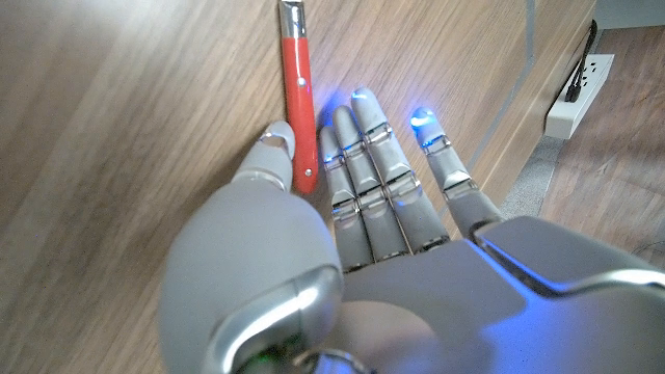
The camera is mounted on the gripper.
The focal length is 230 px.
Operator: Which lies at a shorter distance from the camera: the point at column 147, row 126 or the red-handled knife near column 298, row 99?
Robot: the point at column 147, row 126
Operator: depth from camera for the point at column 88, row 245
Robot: The depth is 10.0 centimetres.
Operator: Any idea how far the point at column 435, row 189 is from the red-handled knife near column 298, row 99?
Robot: The distance is about 19.7 centimetres.
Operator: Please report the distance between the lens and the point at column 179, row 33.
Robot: Its depth is about 9.4 centimetres.
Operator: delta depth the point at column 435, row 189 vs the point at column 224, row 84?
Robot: Depth difference is 15.2 centimetres.
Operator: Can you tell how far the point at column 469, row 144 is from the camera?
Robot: I'd say 27.2 centimetres.
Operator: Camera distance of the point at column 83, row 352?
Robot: That's 11.3 centimetres.
